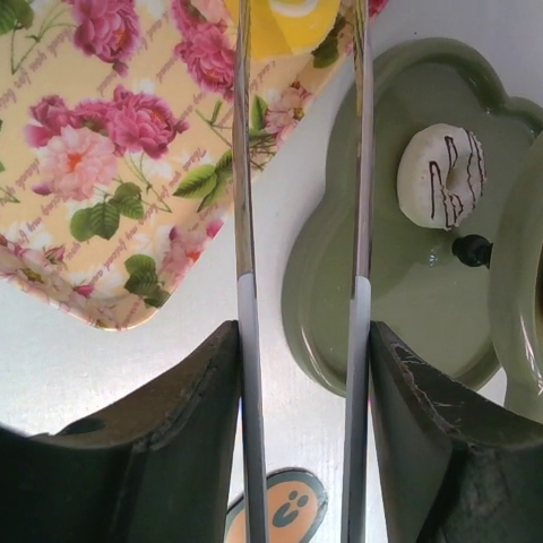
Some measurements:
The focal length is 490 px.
> Sideways distance, fingertips to the pink floral tray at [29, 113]?
left by 0.116 m
> What is the projected distance from the fingertips to the pink floral tray along the approach direction?
~0.099 m
